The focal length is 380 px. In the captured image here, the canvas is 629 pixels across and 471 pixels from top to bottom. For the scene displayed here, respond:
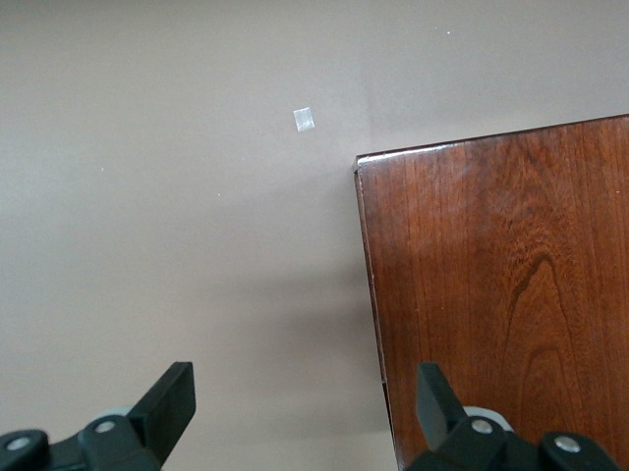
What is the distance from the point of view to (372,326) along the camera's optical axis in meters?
0.576

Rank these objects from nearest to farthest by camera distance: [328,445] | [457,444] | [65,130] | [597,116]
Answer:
[457,444], [597,116], [65,130], [328,445]

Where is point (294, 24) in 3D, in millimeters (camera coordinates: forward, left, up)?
(522, 32, 298)

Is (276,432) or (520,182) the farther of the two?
(276,432)

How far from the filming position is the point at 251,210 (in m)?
0.561

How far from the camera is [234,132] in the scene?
54.6cm

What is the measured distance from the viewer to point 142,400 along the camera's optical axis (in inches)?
4.80

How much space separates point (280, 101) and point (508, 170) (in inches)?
12.91

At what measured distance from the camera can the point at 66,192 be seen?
57.4cm

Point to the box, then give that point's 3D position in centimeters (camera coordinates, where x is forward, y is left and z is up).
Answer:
[501, 294], at (35.1, -17.1, -5.1)

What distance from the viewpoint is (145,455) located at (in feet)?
0.290

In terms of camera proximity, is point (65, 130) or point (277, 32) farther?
point (65, 130)

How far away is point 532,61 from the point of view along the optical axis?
51.2 cm

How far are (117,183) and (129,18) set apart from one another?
0.233 m

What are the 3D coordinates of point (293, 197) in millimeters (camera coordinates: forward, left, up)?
(556, 35, 61)

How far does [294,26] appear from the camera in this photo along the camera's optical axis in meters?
0.522

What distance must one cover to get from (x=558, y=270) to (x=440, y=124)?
0.269m

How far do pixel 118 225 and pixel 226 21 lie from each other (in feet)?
1.105
